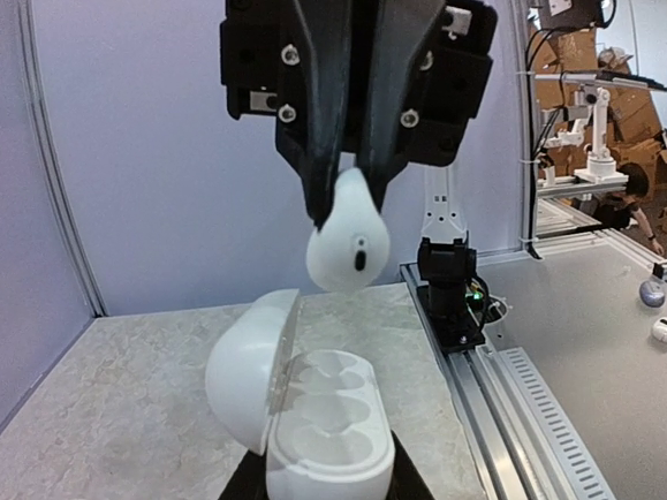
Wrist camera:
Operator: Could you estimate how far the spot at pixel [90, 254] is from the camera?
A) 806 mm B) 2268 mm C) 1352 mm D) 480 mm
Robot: A)
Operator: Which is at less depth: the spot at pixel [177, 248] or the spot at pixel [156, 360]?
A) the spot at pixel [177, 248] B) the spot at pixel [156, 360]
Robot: B)
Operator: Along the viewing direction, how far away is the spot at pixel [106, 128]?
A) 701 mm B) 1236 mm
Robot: A)
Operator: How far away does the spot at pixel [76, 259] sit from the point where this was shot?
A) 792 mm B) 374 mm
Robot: A)
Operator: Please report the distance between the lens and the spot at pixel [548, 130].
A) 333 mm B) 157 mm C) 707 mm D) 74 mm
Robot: C)
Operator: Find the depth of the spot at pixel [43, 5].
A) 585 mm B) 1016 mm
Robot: A)
